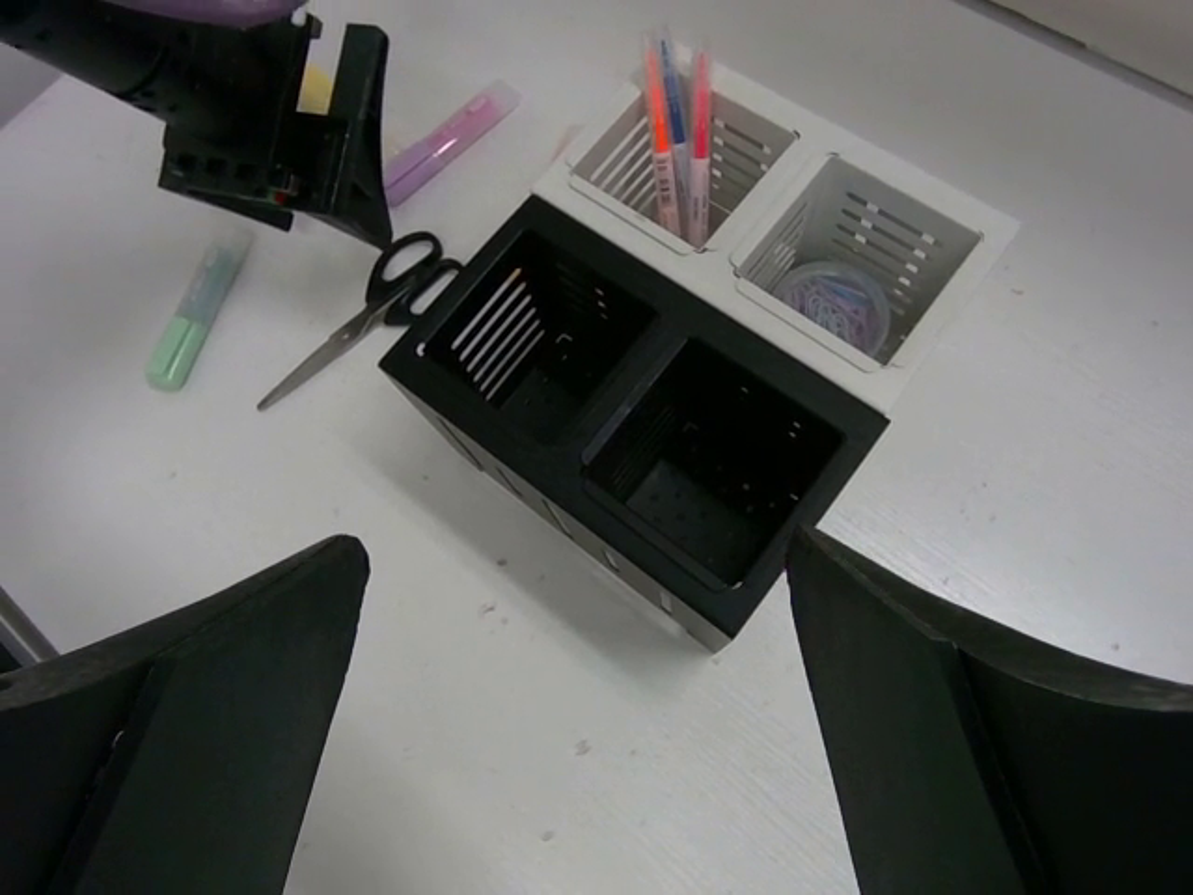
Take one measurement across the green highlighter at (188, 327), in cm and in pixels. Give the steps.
Actual span: about 12.4 cm
Endpoints: (158, 389), (238, 229)
Apparent span = sqrt((238 - 158)^2 + (389 - 229)^2) = 179 px
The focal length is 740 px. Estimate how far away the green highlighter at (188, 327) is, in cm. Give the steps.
Distance = focal length * actual span / apparent span = 740 * 12.4 / 179 = 51.3 cm
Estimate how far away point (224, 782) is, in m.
0.094
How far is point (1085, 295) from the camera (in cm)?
43.0
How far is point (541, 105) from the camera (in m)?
0.511
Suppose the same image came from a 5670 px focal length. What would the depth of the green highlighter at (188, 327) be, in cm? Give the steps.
Distance = focal length * actual span / apparent span = 5670 * 12.4 / 179 = 392.8 cm
